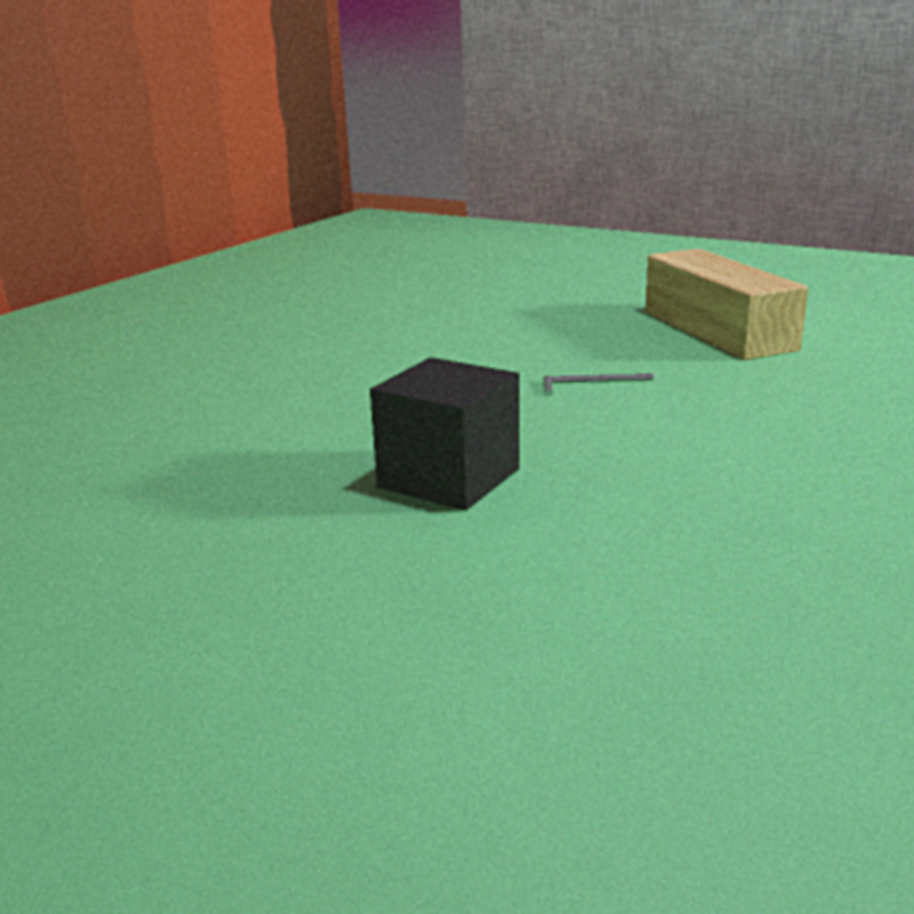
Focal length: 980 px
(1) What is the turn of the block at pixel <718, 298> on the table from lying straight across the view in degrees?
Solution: 69
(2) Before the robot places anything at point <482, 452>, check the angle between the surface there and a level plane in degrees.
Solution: 90
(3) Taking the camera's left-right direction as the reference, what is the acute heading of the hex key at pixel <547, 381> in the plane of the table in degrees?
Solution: 1
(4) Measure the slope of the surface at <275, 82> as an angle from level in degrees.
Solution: 90
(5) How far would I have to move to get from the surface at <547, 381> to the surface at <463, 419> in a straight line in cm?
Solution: 16.1
